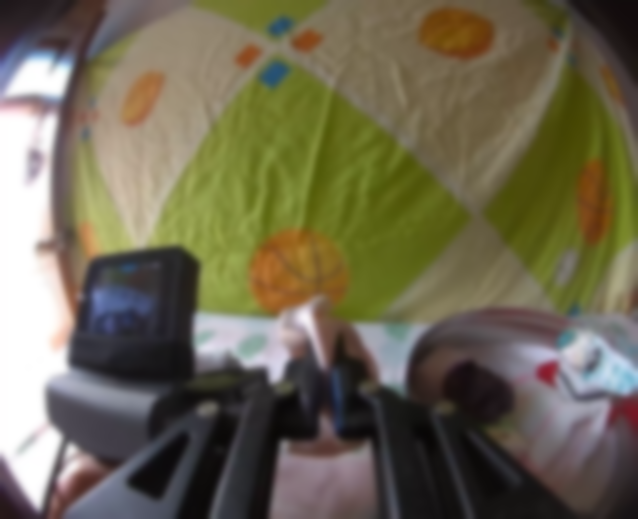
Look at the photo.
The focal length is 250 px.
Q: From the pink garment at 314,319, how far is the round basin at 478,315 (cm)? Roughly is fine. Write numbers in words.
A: Twenty-two centimetres
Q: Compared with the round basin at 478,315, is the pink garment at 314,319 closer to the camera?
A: Yes
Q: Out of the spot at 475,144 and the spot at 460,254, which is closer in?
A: The spot at 475,144
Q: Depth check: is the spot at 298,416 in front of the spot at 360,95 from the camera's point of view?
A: Yes
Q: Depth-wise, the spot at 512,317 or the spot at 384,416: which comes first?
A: The spot at 384,416
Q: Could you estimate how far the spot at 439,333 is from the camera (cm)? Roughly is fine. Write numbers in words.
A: Twenty-two centimetres
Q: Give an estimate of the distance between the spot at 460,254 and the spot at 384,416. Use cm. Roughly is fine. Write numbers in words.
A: Thirty-one centimetres
